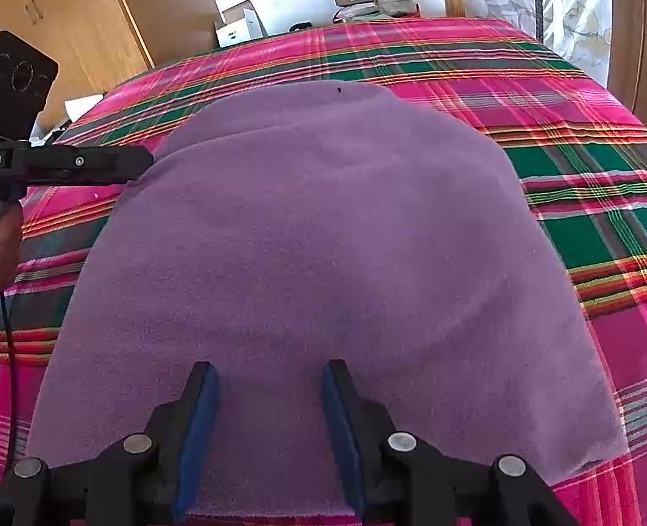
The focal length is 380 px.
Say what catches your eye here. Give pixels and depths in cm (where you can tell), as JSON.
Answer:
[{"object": "purple fleece cloth", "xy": [323, 236], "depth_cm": 14.7}, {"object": "pink plaid bedspread", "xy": [640, 186]}]

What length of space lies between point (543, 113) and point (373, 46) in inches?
11.02

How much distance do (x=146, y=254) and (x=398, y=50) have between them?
1.421ft

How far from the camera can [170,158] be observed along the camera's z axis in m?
0.19

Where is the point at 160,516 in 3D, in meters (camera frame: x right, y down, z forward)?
(-0.031, 0.052, 0.058)

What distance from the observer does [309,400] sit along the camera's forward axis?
116mm

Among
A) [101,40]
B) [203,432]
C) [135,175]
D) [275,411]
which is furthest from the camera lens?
[101,40]

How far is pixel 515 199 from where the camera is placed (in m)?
0.15

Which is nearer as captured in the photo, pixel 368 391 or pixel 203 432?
pixel 203 432

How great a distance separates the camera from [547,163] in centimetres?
23.5

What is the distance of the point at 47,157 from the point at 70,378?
4.48 inches

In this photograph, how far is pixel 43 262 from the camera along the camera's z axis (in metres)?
0.26

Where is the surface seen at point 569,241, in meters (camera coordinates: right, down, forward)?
(0.147, -0.014, 0.186)

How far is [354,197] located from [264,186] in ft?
0.14

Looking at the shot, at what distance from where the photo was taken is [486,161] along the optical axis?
0.17 m

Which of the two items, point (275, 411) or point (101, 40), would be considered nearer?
point (275, 411)

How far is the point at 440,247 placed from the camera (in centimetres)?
14.3

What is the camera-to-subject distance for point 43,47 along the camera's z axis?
0.98 m
